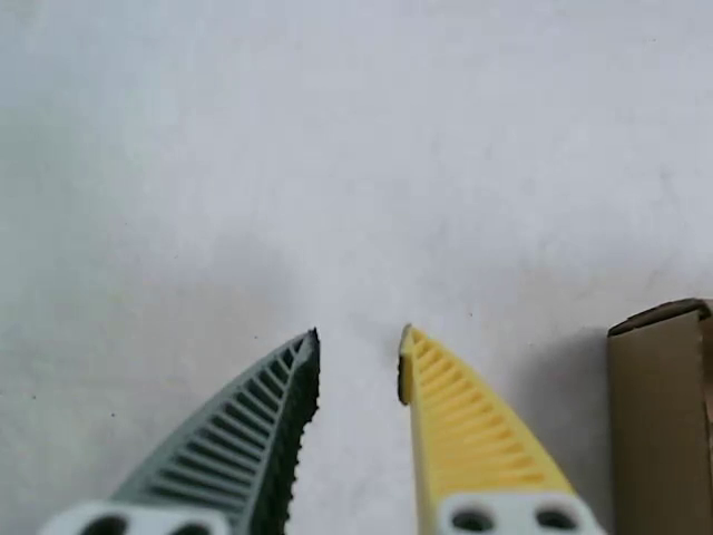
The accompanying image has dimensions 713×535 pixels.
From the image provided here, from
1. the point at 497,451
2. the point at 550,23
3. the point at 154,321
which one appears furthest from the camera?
the point at 550,23

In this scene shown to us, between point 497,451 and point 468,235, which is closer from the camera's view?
point 497,451

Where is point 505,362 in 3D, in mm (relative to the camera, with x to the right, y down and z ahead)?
(56, 36, 192)

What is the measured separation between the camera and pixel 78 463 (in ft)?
0.567

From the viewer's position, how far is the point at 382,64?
227mm

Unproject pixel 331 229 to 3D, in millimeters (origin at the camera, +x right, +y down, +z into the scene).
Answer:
(-11, -16, 203)

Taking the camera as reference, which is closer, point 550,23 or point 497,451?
point 497,451

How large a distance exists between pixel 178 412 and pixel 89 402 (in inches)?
1.23

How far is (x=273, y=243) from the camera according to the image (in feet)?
0.655

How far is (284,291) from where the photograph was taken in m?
0.195

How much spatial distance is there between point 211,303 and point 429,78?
0.449ft

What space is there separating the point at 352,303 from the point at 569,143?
0.395ft

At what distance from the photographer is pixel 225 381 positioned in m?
0.184

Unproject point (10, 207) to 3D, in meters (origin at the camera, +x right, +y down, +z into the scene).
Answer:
(-0.135, -0.024, 0.196)

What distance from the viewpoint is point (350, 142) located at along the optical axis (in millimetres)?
215

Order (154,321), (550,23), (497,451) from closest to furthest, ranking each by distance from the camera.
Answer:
1. (497,451)
2. (154,321)
3. (550,23)

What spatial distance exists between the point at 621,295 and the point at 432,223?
81 millimetres

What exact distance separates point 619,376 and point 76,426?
195 millimetres

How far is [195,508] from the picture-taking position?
77 millimetres

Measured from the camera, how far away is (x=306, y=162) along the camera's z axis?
0.692ft

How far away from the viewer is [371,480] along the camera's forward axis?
0.178 metres

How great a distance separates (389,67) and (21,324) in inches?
7.14
